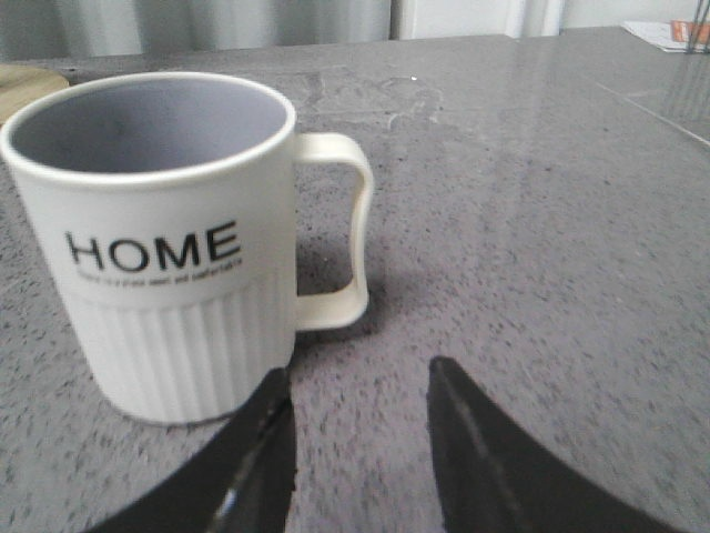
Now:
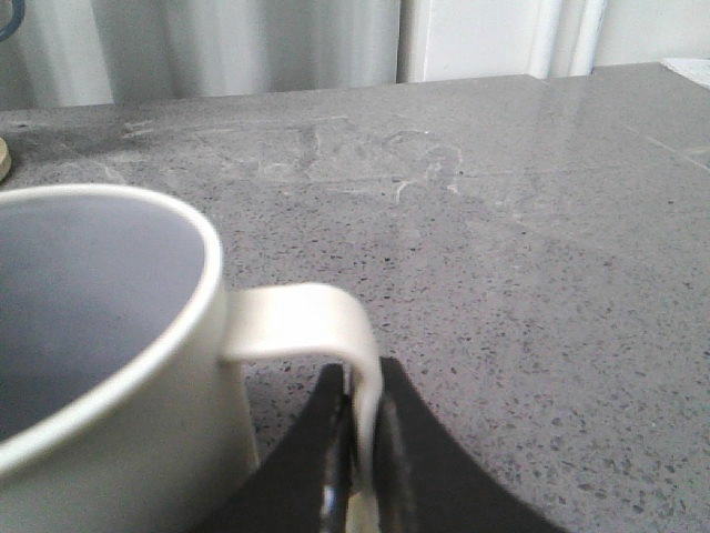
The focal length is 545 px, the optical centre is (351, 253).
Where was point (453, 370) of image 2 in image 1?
[427, 230]
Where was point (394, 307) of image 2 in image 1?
[386, 194]
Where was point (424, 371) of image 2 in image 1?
[407, 230]
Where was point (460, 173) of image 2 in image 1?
[440, 108]
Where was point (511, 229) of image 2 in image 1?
[478, 146]
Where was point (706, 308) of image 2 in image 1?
[617, 196]
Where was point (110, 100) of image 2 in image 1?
[139, 52]
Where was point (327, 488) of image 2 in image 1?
on the gripper
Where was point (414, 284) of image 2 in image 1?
[401, 181]
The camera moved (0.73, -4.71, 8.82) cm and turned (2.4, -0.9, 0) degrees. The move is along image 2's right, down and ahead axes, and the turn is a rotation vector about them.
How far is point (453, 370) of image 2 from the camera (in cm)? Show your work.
In image 1: (427, 230)
Lens distortion: small
With the camera's turn undone = (427, 230) rotated by (-2.4, 0.9, 0) degrees = (436, 253)
Disparity in y = 253 - 370 = -117 px
Pixels from centre = 253 - 253 = 0 px
Depth = (focal length × move down - pixels from centre × move ahead) / disparity = (545 × (-4.71) - 0 × 8.82) / (-117) = (-2566.95 - 0) / (-117) = -2566.95 / (-117) = 21.9 cm
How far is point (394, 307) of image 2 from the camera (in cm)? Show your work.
In image 1: (386, 194)
Lens distortion: small
With the camera's turn undone = (386, 194) rotated by (-2.4, 0.9, 0) degrees = (394, 217)
Disparity in y = 217 - 307 = -90 px
Pixels from centre = 217 - 253 = -36 px
Depth = (focal length × move down - pixels from centre × move ahead) / disparity = (545 × (-4.71) - (-36) × 8.82) / (-90) = (-2566.95 - (-317.52)) / (-90) = -2249.43 / (-90) = 25.0 cm
